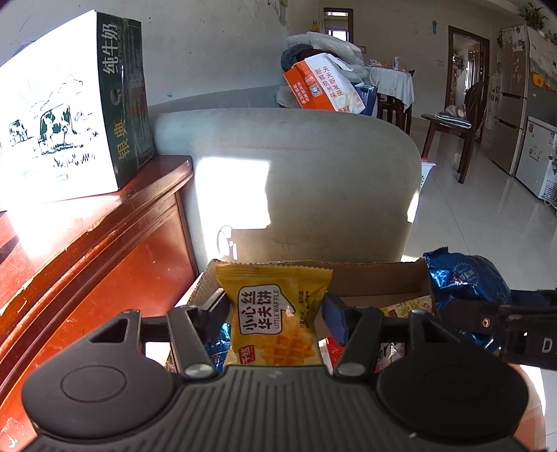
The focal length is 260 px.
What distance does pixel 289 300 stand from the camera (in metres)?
0.135

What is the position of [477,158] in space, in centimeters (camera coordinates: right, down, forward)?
(234.3, -86.5, 221.7)

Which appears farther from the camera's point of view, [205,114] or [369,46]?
[369,46]

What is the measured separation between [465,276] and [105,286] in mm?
302

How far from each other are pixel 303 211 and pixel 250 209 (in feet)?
0.225

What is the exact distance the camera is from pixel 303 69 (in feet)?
3.213

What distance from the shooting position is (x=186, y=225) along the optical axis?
1.192 feet

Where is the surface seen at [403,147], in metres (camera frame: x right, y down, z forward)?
(0.140, -0.093, 0.246)

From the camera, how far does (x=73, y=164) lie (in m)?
0.206

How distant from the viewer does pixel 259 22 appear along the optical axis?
3.696 feet

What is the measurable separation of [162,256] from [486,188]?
2.183 meters

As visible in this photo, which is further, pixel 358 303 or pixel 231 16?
pixel 231 16

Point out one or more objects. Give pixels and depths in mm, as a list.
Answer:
- open cardboard box (376,278): 306 mm
- yellow waffle packet (273,320): 130 mm
- milk carton box (70,115): 176 mm
- red wooden cabinet (104,264): 215 mm

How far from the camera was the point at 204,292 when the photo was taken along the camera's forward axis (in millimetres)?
265

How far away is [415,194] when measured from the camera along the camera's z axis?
271mm

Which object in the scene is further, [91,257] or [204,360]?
[91,257]

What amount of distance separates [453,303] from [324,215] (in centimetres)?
19.7

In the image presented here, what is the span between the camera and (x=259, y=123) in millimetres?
274
